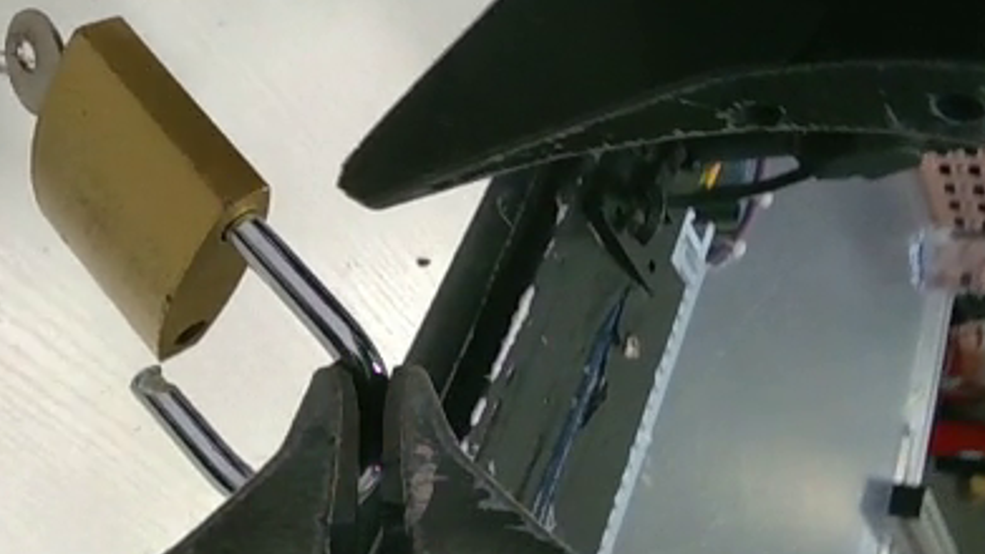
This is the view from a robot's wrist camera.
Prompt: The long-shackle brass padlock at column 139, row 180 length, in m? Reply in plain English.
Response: Maybe 0.059 metres.

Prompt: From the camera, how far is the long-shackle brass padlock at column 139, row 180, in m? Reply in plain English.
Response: 0.150 metres or so.

